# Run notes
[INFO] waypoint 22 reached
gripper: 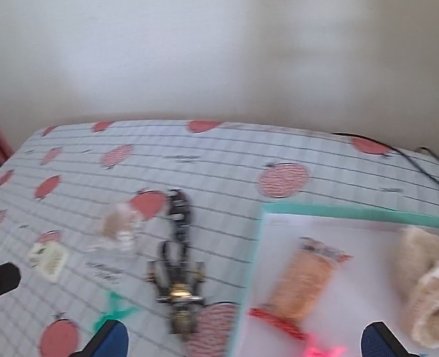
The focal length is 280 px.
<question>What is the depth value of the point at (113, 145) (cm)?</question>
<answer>roughly 56.6cm</answer>
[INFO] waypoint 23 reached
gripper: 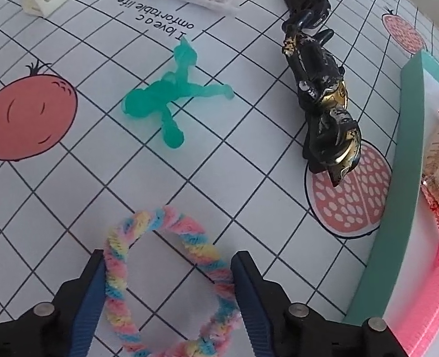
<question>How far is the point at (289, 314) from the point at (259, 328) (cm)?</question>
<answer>roughly 1.2cm</answer>
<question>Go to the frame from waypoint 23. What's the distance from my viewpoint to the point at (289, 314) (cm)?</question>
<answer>roughly 7.8cm</answer>
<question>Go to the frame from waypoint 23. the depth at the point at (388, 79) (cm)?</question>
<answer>roughly 19.2cm</answer>
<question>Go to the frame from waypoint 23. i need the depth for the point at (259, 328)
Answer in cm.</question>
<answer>roughly 8.3cm</answer>
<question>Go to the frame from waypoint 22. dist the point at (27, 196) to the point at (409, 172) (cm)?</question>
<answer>roughly 72.5cm</answer>
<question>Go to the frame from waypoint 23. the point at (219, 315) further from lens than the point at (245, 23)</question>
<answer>nope</answer>
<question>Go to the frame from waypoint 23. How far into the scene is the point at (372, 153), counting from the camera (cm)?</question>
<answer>roughly 16.5cm</answer>
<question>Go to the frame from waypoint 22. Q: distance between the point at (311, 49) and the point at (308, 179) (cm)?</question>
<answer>roughly 22.7cm</answer>
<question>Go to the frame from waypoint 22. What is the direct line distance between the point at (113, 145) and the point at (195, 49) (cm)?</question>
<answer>roughly 25.2cm</answer>
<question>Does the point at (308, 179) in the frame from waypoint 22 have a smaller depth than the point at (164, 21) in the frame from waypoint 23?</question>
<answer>nope</answer>
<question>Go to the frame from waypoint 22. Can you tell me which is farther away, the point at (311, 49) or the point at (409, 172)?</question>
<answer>the point at (311, 49)</answer>
